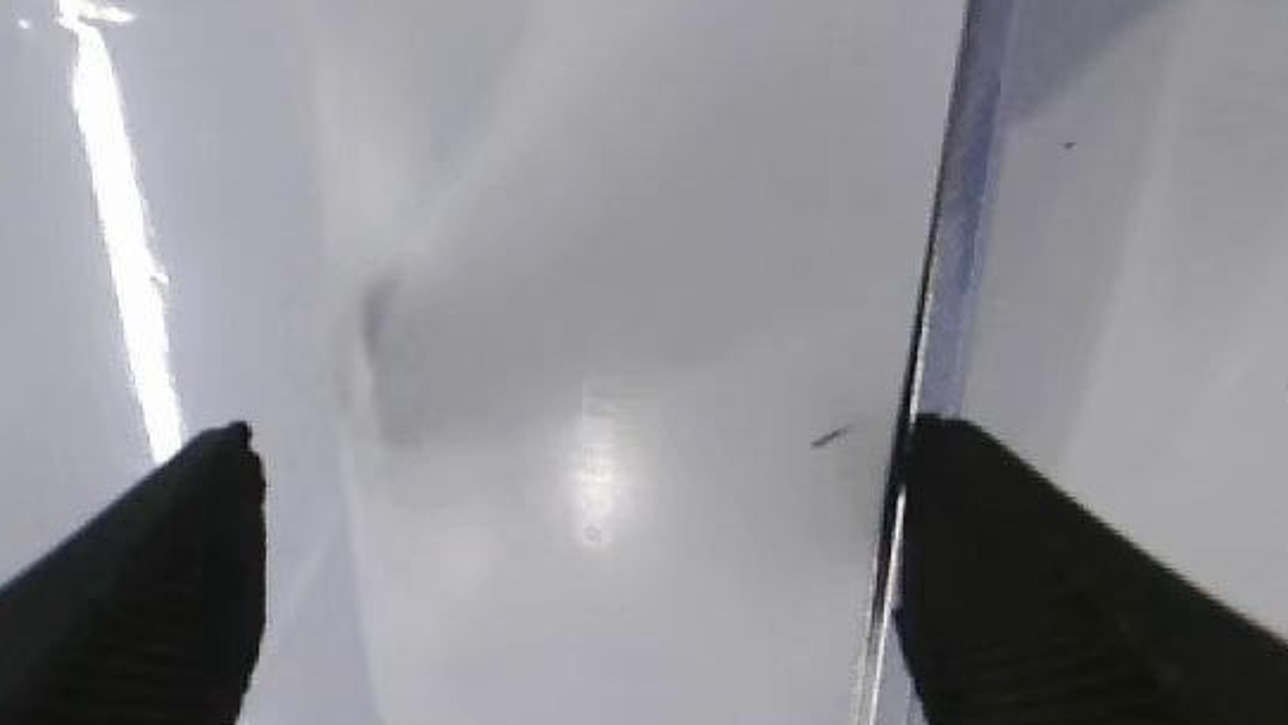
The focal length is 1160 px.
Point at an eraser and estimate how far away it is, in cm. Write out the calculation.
Pixel: (628, 272)
Opposite edges: (332, 243), (911, 337)
Span in pixels = sqrt((911 - 332)**2 + (337 - 243)**2) = 587 px
Real span ~ 6.1 cm
Depth = focal length * real span / span in pixels = 1160 * 6.1 / 587 = 12.1 cm
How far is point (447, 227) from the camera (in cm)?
12.0
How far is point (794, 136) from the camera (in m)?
0.109
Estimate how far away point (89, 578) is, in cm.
8.7
